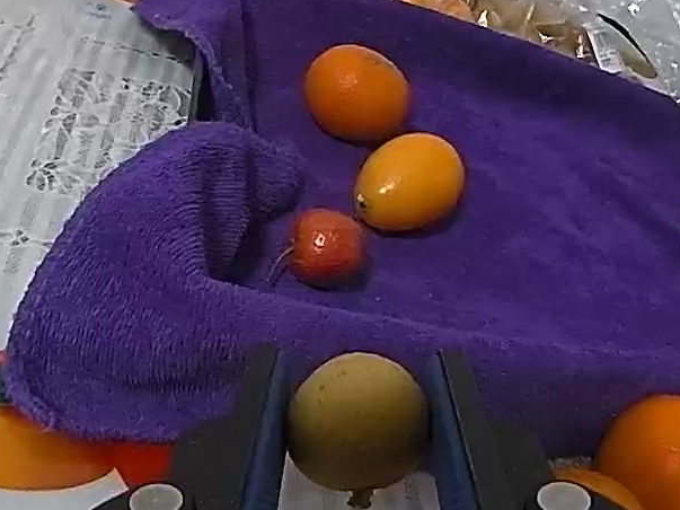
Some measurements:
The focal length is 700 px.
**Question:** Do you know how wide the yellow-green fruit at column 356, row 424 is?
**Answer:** 2.4 centimetres

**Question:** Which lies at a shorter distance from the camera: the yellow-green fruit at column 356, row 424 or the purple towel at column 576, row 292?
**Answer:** the yellow-green fruit

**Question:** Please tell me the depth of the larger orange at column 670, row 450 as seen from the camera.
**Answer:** 16.0 centimetres

